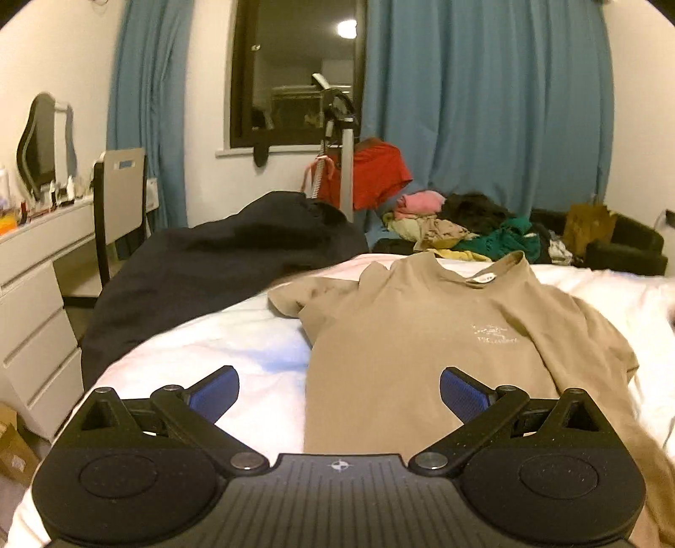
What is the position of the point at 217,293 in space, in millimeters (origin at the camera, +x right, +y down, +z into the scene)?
(-174, -1, 418)

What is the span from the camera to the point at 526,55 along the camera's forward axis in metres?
1.138

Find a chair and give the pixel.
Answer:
(122, 194)

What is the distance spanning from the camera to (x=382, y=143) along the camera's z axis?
3.691 ft

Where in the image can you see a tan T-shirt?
(422, 337)

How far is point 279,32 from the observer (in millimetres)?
1284

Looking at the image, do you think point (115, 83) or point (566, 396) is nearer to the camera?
point (566, 396)

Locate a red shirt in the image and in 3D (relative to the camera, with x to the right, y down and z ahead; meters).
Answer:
(376, 173), at (0.136, -0.470, 1.160)

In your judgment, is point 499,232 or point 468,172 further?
point 468,172

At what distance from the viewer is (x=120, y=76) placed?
1.080m

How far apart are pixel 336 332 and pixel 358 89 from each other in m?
1.437

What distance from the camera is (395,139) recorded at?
1346mm

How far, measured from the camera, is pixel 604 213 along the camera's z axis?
1227 millimetres

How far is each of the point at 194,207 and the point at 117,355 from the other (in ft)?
4.792

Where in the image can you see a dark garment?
(220, 270)

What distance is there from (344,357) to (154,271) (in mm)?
276

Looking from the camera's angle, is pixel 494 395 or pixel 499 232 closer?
pixel 494 395

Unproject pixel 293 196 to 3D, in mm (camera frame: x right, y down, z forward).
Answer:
(-74, -153, 473)

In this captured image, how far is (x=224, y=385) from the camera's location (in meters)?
0.117

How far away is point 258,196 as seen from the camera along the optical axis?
61.37 inches

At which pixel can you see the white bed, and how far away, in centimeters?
[236,337], 37.0 centimeters

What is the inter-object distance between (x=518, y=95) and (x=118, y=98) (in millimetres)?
2188
